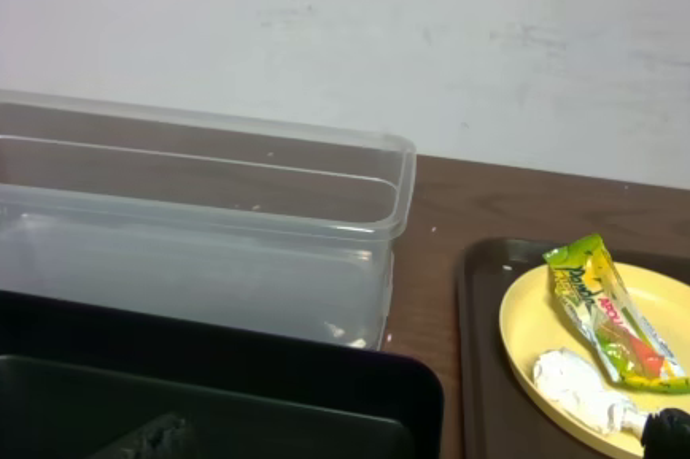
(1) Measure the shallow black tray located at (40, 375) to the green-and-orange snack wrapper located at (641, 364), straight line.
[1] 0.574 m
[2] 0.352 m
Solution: [2] 0.352 m
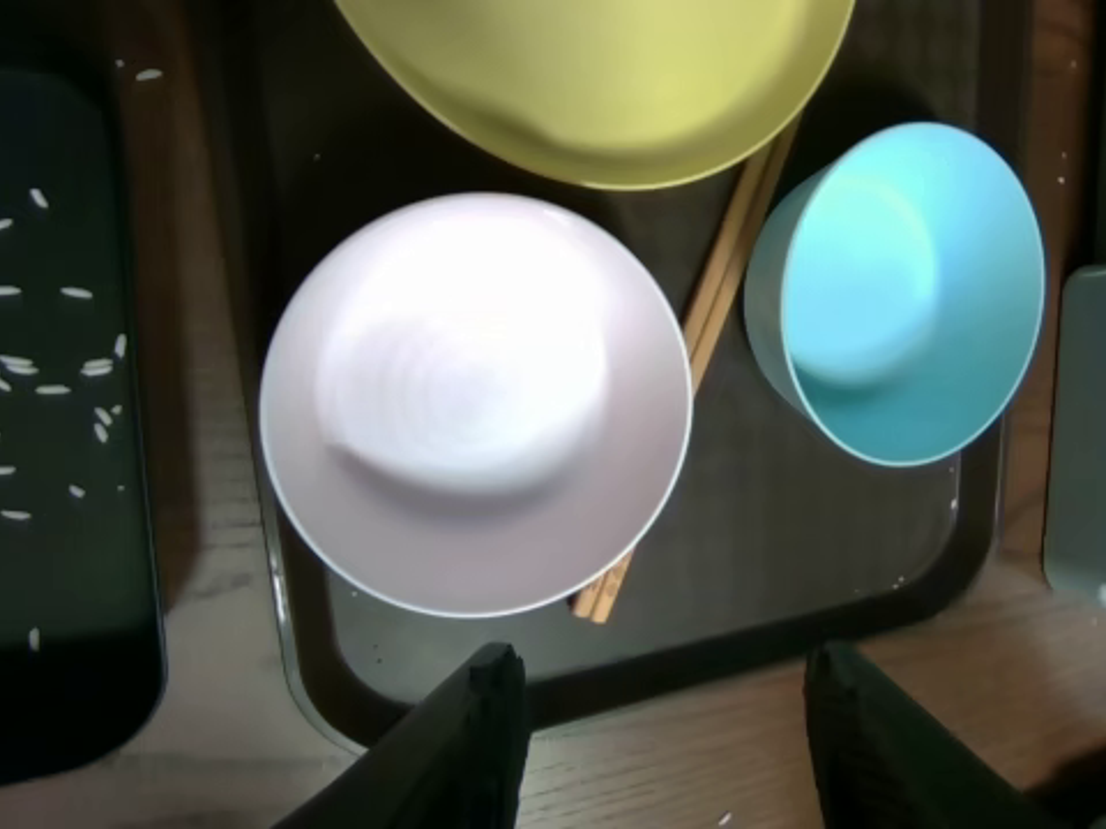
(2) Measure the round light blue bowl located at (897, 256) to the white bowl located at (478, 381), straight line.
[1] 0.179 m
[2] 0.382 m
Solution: [1] 0.179 m
